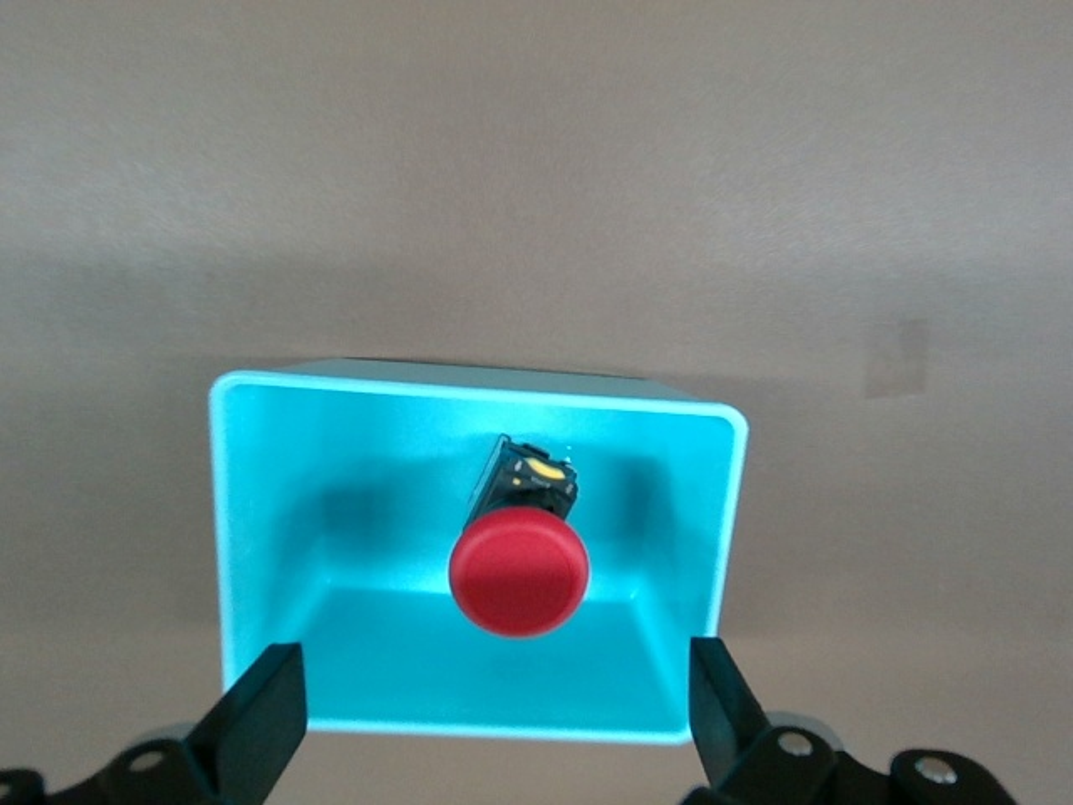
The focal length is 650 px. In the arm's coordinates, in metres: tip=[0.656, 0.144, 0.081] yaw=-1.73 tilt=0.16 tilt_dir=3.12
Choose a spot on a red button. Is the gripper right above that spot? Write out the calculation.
Red button: pixel (520, 574)
Going straight down, the gripper lands at: (502, 622)
Offset right in the picture ~ 0.006 m
Offset up in the picture ~ 0.015 m
Picture right, in the arm's axes = (cos(yaw), sin(yaw)) = (cos(-1.73), sin(-1.73)) = (-0.159, -0.987)
Picture up, in the arm's axes = (-sin(yaw), cos(yaw)) = (0.987, -0.159)
Move = offset right * picture right + offset up * picture up = 0.006 * (-0.159, -0.987) + 0.015 * (0.987, -0.159) = (0.014, -0.008) m
New position = tip + move = (0.656, 0.144) + (0.014, -0.008) = (0.670, 0.136) m
Length of the move = sqrt(0.014**2 + (-0.008)**2) = 0.016 m
Lined up (within 0.02 m)? 0.016 < 0.02, so yes
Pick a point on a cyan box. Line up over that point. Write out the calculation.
Cyan box: pixel (269, 505)
Going straight down, the gripper lands at: (502, 622)
Offset right in the picture ~ -0.074 m
Offset up in the picture ~ 0.024 m
Picture right, in the arm's axes = (cos(yaw), sin(yaw)) = (cos(-1.73), sin(-1.73)) = (-0.159, -0.987)
Picture up, in the arm's axes = (-sin(yaw), cos(yaw)) = (0.987, -0.159)
Move = offset right * picture right + offset up * picture up = -0.074 * (-0.159, -0.987) + 0.024 * (0.987, -0.159) = (0.035, 0.069) m
New position = tip + move = (0.656, 0.144) + (0.035, 0.069) = (0.691, 0.213) m
Length of the move = sqrt(0.035**2 + 0.069**2) = 0.077 m
Lined up already (within 0.02 m)? 0.077 >= 0.02, so no
